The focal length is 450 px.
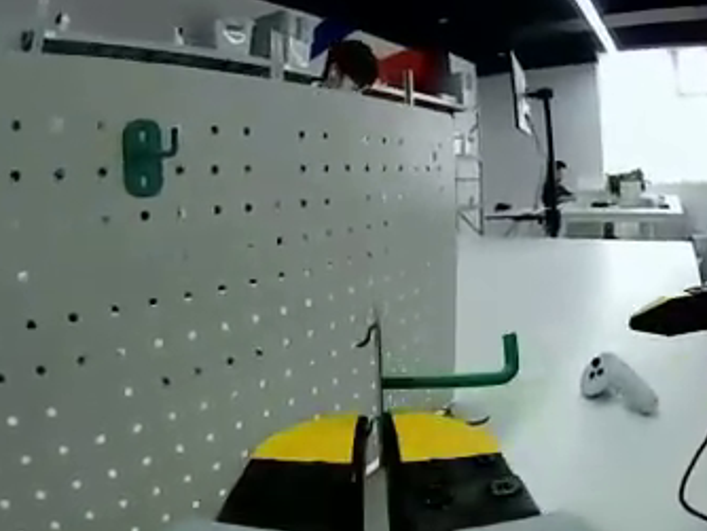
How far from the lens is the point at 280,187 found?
0.32 meters

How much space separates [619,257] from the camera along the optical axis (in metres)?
1.39

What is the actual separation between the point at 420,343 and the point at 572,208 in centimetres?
349.9

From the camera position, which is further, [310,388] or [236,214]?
[310,388]

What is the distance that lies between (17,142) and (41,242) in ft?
0.17

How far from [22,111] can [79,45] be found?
7.284ft

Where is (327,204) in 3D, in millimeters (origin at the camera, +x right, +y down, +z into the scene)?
(-21, -49, 354)

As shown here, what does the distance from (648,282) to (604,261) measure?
330 mm

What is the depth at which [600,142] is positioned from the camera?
4.82m

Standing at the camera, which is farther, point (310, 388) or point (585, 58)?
point (585, 58)

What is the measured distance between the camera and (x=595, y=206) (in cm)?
345.4

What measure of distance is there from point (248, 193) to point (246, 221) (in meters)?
0.02

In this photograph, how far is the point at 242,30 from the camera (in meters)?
2.42

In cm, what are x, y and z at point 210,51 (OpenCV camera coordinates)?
(-85.2, -122.2, 230.8)

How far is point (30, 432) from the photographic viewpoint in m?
0.19

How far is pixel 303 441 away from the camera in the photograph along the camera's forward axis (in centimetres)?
9.6

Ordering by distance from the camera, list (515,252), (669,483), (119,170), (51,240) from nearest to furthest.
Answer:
(51,240)
(119,170)
(669,483)
(515,252)

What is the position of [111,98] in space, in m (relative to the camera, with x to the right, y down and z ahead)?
(-0.136, -0.088, 0.210)

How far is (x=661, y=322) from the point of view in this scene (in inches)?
9.05

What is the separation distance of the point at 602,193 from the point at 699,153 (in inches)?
88.18

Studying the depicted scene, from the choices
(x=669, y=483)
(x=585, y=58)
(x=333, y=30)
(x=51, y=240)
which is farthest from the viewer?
(x=585, y=58)

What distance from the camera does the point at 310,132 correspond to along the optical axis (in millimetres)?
331
